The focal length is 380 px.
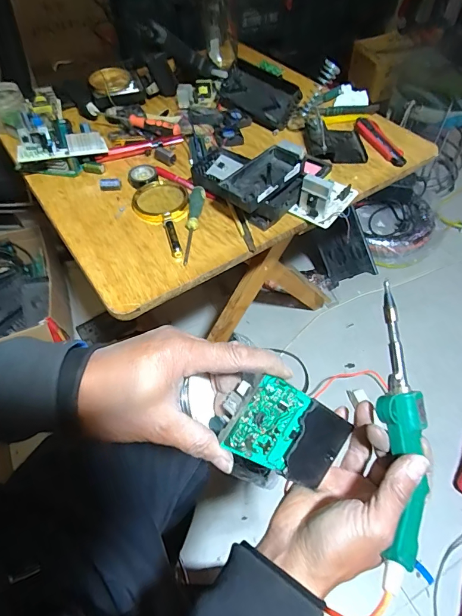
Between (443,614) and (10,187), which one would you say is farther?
(10,187)

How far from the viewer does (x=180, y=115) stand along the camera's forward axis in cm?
78.5

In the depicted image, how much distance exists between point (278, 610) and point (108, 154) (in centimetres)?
70.0

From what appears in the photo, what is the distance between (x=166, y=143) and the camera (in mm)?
719

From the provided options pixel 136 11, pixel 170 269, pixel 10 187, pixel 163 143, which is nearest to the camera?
pixel 170 269

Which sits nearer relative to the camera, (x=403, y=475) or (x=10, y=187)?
(x=403, y=475)

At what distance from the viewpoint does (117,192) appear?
646 mm

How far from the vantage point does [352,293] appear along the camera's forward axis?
3.860 ft

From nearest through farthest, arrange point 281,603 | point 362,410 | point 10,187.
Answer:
point 281,603, point 362,410, point 10,187

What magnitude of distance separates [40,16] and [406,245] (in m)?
1.437

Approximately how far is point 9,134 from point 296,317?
32.62 inches

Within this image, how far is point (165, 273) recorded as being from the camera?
0.536 meters

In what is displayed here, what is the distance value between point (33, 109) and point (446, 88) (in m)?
1.130

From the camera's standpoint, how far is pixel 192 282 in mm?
529

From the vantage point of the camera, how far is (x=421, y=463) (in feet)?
0.974

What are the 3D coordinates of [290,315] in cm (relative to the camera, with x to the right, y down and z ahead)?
(18.0, 2.2, 115.2)

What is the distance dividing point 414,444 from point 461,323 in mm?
963

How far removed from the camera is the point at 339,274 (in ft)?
3.831

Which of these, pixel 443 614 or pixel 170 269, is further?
pixel 443 614

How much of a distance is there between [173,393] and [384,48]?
1.775 m

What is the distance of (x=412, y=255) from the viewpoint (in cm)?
123.8

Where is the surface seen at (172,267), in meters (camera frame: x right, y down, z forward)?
(-0.082, -0.057, 0.544)

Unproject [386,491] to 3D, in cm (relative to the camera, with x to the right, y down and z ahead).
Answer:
(11.8, 13.9, 29.1)
